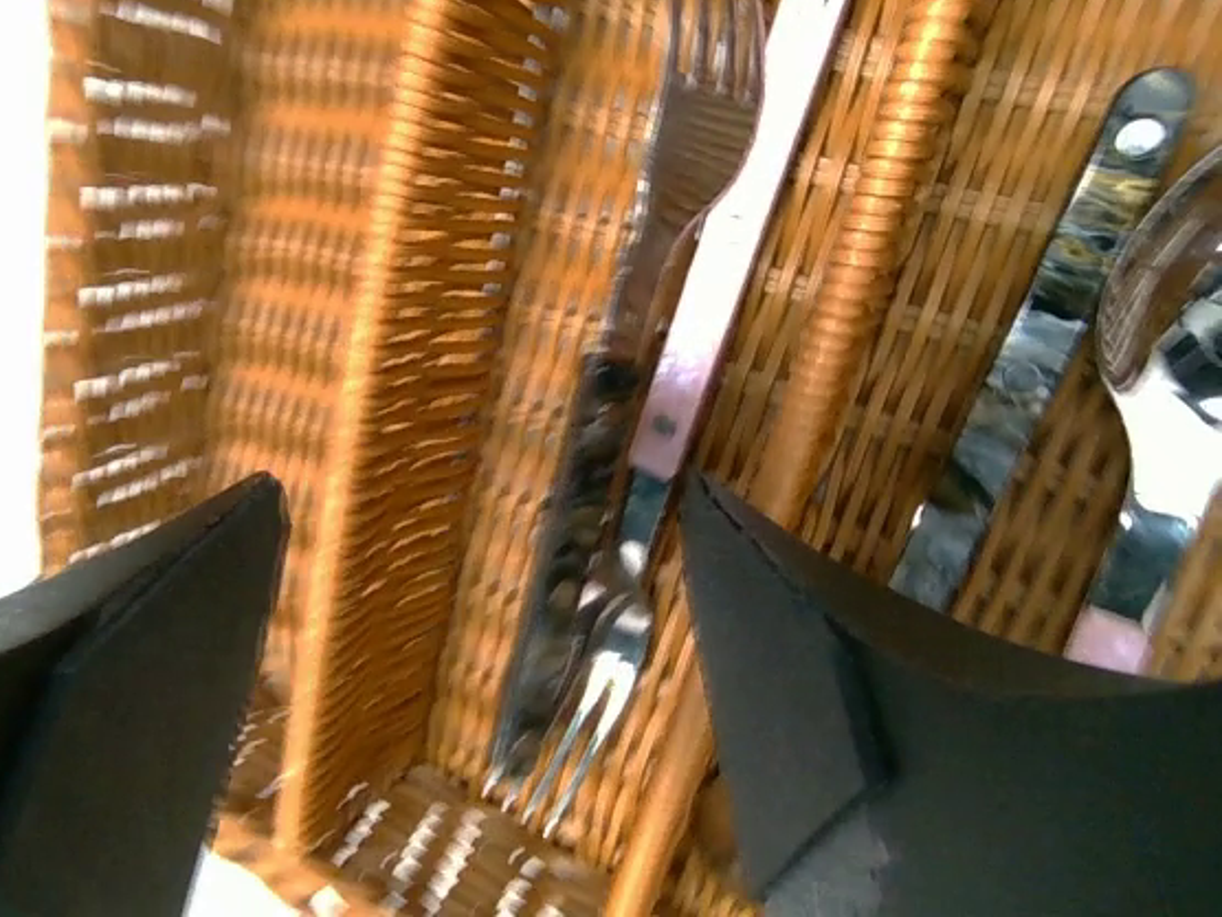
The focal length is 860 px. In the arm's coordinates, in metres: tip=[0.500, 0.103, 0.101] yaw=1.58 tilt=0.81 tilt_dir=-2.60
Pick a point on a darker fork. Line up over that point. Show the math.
Darker fork: pixel (587, 489)
Going straight down, the gripper lands at: (602, 433)
Error right in the image ≈ -0.004 m
Error up in the image ≈ -0.014 m
Image right, in the arm's axes = (cos(yaw), sin(yaw)) = (cos(1.58), sin(1.58)) = (-0.009, 1.000)
Image up, in the arm's axes = (-sin(yaw), cos(yaw)) = (-1.000, -0.009)
Move = error right × image right + error up × image up = -0.004 × (-0.009, 1.000) + (-0.014) × (-1.000, -0.009) = (0.014, -0.004) m
New position = tip + move = (0.500, 0.103) + (0.014, -0.004) = (0.514, 0.099) m
Length of the move = √(0.014² + (-0.004)²) = 0.015 m
Lined up before moving (within 0.02 m)? 0.015 < 0.02, so yes
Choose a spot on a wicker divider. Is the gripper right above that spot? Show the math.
Wicker divider: pixel (396, 302)
Going straight down, the gripper lands at: (602, 433)
Error right in the image ≈ -0.036 m
Error up in the image ≈ 0.030 m
Image right, in the arm's axes = (cos(yaw), sin(yaw)) = (cos(1.58), sin(1.58)) = (-0.009, 1.000)
Image up, in the arm's axes = (-sin(yaw), cos(yaw)) = (-1.000, -0.009)
Move = error right × image right + error up × image up = -0.036 × (-0.009, 1.000) + 0.030 × (-1.000, -0.009) = (-0.030, -0.036) m
New position = tip + move = (0.500, 0.103) + (-0.030, -0.036) = (0.470, 0.067) m
Length of the move = √((-0.030)² + (-0.036)²) = 0.047 m
Lined up (within 0.02 m)? 0.047 ≥ 0.02, so no
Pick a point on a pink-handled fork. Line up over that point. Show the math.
Pink-handled fork: pixel (704, 335)
Going straight down, the gripper lands at: (602, 433)
Error right in the image ≈ 0.019 m
Error up in the image ≈ 0.023 m
Image right, in the arm's axes = (cos(yaw), sin(yaw)) = (cos(1.58), sin(1.58)) = (-0.009, 1.000)
Image up, in the arm's axes = (-sin(yaw), cos(yaw)) = (-1.000, -0.009)
Move = error right × image right + error up × image up = 0.019 × (-0.009, 1.000) + 0.023 × (-1.000, -0.009) = (-0.023, 0.019) m
New position = tip + move = (0.500, 0.103) + (-0.023, 0.019) = (0.477, 0.122) m
Length of the move = √((-0.023)² + 0.019²) = 0.030 m
Lined up before moving (within 0.02 m)? 0.030 ≥ 0.02, so no
